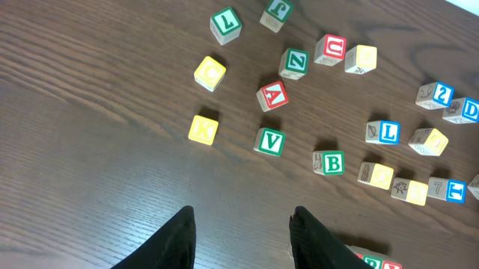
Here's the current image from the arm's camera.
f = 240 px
horizontal and vertical TCP correction for the block near (210, 71):
4 centimeters to the left, then 1 centimeter up
fingertips → the red-faced cube near (272, 96):
23 centimeters
the wooden cube near (436, 93) from gripper fingertips:
39 centimeters
TCP approach distance the block near (210, 71):
23 centimeters
